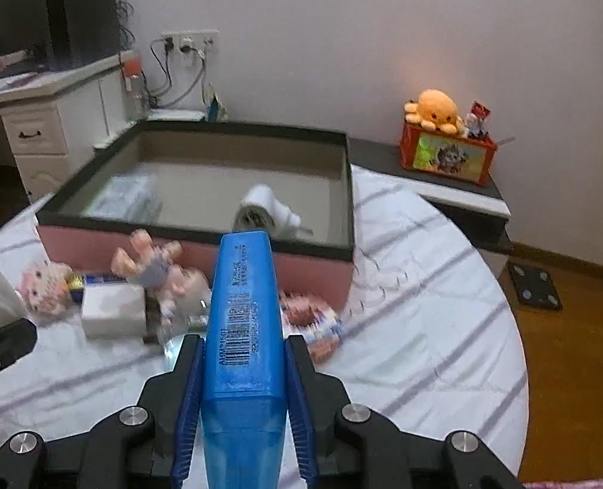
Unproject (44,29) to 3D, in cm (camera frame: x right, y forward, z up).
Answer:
(-88.6, 92.2, 80.8)

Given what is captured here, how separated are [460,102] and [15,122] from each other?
5.350ft

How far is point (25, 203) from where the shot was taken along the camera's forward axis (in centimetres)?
157.5

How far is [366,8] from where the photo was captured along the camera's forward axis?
110.6 cm

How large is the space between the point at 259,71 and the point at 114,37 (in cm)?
60.3

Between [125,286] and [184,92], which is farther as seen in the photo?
[184,92]

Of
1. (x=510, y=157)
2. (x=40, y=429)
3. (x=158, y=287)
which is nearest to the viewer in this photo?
(x=40, y=429)

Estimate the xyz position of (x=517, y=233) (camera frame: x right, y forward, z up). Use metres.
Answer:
(1.023, 1.518, 0.059)

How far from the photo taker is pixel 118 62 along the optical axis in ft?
3.89

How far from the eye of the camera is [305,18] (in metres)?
1.16

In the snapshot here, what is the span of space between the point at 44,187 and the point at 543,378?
1.95 m

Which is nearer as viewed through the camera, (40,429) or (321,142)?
(40,429)

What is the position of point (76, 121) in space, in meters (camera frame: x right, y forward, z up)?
(-0.748, 1.031, 0.431)

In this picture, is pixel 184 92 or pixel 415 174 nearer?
pixel 415 174

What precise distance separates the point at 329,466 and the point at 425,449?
2.3cm

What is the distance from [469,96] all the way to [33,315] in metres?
1.46

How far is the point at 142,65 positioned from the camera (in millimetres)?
1311

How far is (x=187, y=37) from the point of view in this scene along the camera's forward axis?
1.24 meters

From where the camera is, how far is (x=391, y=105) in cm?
130.9

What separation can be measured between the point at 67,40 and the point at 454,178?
1.45m

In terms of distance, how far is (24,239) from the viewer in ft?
1.04

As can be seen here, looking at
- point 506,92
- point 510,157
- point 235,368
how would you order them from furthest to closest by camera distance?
point 510,157, point 506,92, point 235,368

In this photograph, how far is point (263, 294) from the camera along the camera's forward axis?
0.12m
